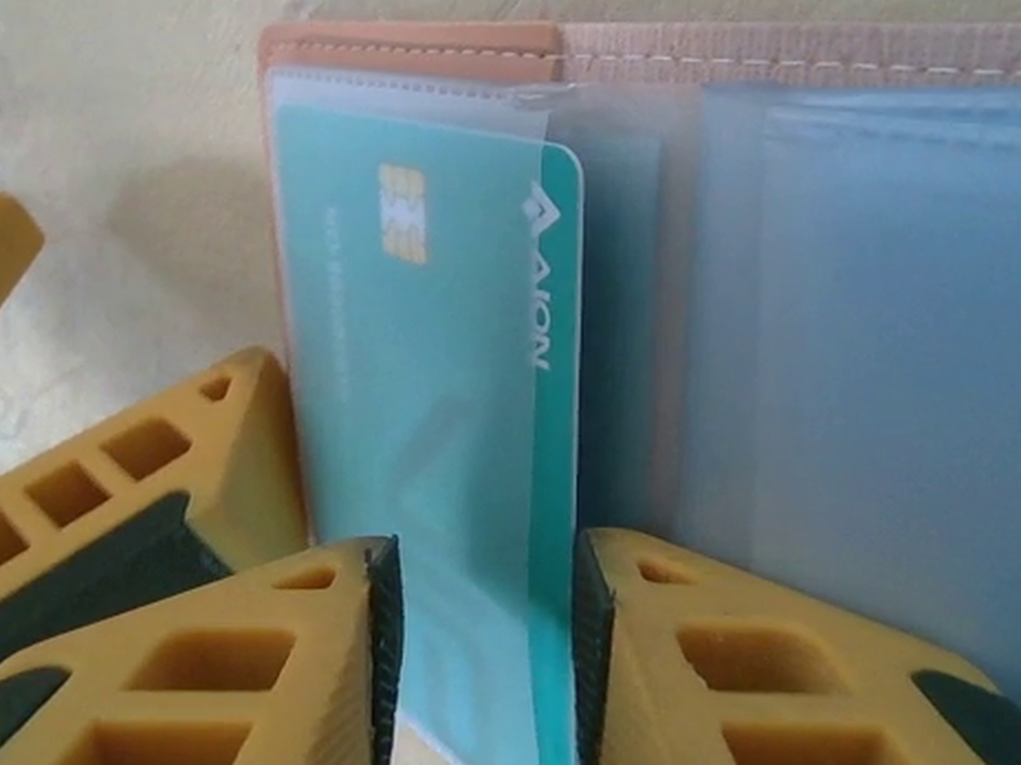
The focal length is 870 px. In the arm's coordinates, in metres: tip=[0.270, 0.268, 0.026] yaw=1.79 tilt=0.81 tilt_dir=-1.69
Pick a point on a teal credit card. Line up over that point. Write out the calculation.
Teal credit card: at (427, 236)
Spot straight below the gripper: (524, 551)
Error right in the image ~ -0.013 m
Error up in the image ~ 0.035 m
Image right, in the arm's axes = (cos(yaw), sin(yaw)) = (cos(1.79), sin(1.79)) = (-0.217, 0.976)
Image up, in the arm's axes = (-sin(yaw), cos(yaw)) = (-0.976, -0.217)
Move = error right * image right + error up * image up = -0.013 * (-0.217, 0.976) + 0.035 * (-0.976, -0.217) = (-0.031, -0.020) m
Goal = tip + move = (0.270, 0.268) + (-0.031, -0.020) = (0.239, 0.248) m
Length of the move = sqrt((-0.031)**2 + (-0.020)**2) = 0.037 m
Lined up before moving (within 0.02 m)? 0.037 >= 0.02, so no
